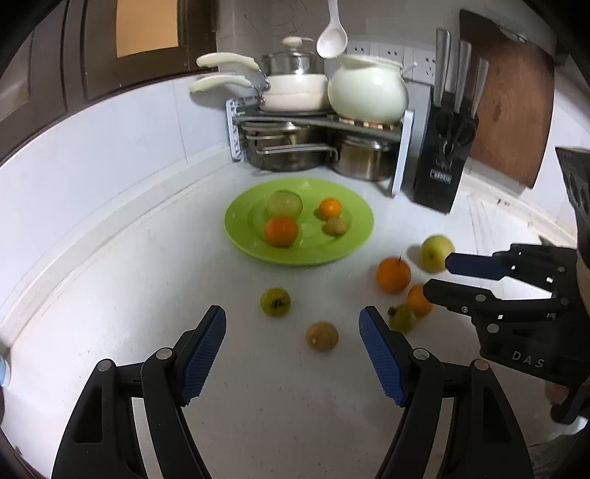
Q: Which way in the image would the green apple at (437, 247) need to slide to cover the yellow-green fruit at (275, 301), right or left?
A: Left.
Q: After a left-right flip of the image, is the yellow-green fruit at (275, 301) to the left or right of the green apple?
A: Right.
